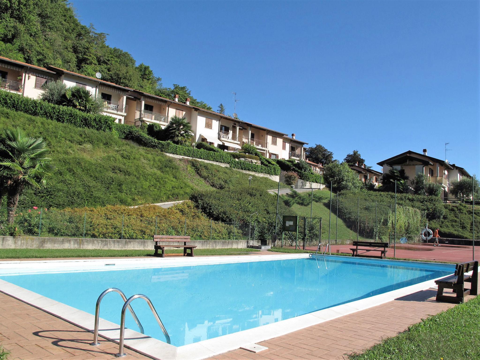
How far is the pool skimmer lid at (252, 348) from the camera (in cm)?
438.7
